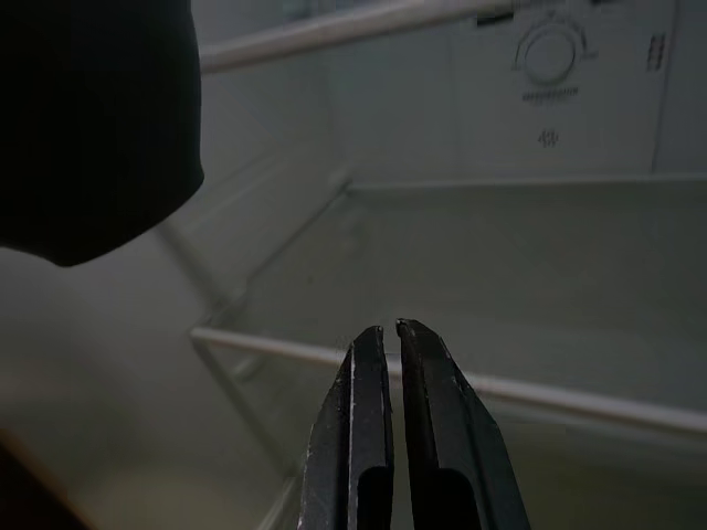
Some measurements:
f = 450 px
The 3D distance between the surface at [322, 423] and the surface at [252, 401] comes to 35.9 centimeters.
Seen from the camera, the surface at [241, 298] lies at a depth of 39.4 centimeters.
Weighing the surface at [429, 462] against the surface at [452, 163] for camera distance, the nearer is the surface at [429, 462].
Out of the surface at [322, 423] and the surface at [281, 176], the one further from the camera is the surface at [281, 176].
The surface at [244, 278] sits 39.5 centimeters from the camera.
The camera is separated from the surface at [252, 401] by 40.7 centimeters.
